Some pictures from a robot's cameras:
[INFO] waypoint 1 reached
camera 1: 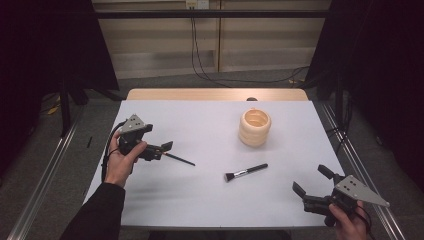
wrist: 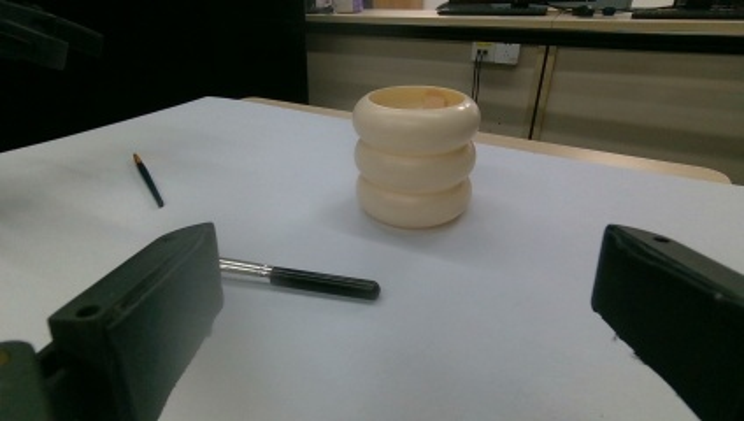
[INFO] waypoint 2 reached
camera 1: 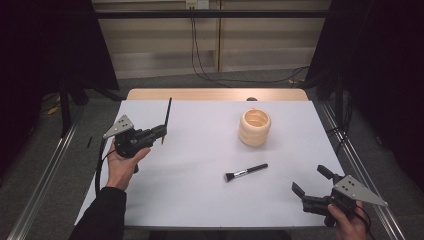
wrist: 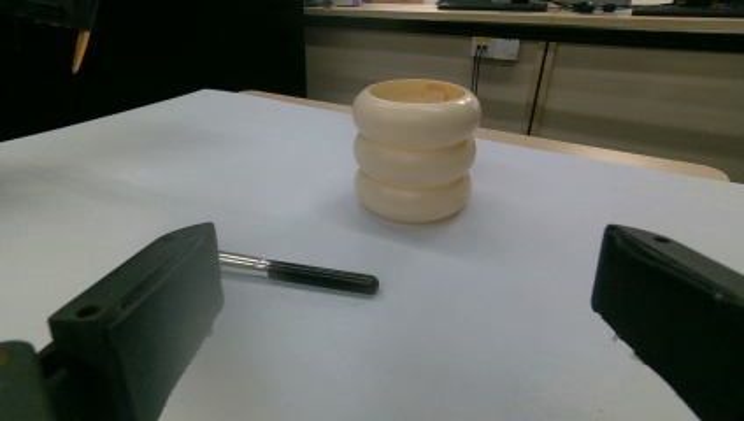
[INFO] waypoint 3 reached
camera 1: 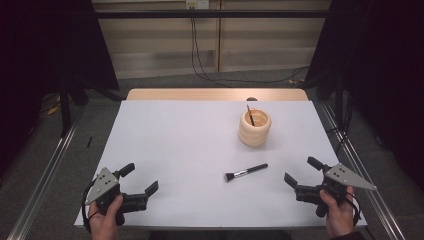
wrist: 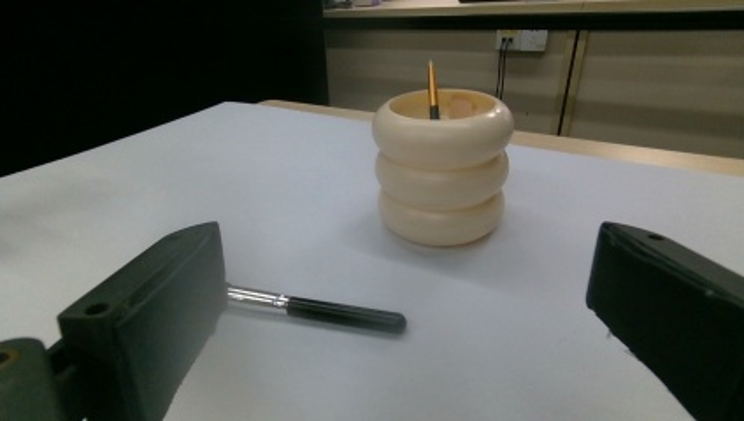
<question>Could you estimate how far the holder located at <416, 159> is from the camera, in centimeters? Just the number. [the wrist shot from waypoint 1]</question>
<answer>28.6</answer>
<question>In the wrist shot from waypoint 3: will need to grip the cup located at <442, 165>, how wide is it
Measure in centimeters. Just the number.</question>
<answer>9.5</answer>
